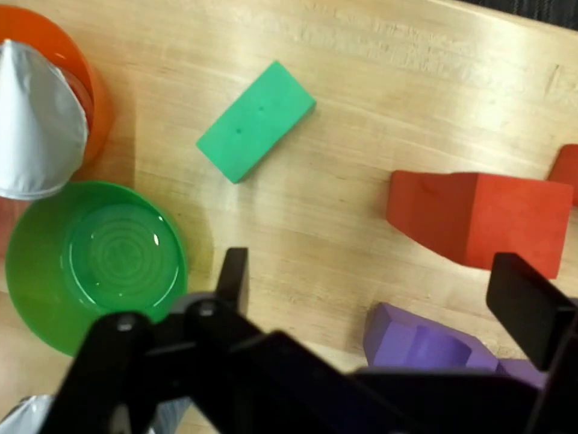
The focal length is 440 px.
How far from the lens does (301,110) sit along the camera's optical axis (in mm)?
272

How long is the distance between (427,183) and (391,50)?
12.8 cm

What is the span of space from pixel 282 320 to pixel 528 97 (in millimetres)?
234

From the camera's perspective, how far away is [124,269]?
0.327 metres

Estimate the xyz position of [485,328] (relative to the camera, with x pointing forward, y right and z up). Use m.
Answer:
(0.324, 0.144, -0.082)

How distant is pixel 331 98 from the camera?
30.8 centimetres

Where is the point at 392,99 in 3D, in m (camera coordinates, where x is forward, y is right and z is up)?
(0.307, 0.072, 0.082)

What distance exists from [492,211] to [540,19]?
1270 millimetres

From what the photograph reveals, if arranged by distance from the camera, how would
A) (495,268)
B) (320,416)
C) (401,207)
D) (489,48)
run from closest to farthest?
(320,416) → (495,268) → (401,207) → (489,48)

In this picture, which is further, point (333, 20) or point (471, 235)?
point (333, 20)

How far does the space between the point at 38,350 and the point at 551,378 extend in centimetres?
36.6

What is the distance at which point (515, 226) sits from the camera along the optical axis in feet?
0.536

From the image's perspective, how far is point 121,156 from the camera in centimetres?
32.1

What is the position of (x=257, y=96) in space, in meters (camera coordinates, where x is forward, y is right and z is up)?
(0.272, -0.019, 0.074)

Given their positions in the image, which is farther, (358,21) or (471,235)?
(358,21)

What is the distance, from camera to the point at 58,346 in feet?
0.960

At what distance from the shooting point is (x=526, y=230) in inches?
6.44

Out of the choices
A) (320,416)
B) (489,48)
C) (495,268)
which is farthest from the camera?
(489,48)

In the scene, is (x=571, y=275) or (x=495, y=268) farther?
(x=571, y=275)

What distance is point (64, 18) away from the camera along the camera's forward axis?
0.312 m

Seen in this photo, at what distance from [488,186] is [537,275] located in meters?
0.039

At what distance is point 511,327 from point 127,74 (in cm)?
28.8

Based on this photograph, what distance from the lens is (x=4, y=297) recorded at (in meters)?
0.343
